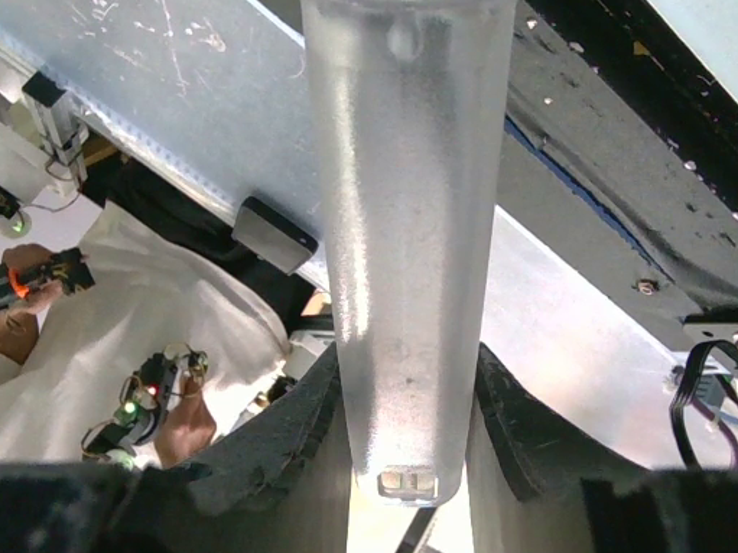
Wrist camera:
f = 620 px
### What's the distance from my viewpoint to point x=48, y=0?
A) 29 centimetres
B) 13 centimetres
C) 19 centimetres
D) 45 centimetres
D

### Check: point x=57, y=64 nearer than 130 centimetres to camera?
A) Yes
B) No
A

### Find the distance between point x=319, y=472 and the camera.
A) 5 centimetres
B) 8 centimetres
B

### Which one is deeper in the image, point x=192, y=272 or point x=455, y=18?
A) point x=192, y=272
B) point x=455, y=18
A

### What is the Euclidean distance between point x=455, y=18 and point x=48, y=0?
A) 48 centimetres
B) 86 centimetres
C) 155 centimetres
A

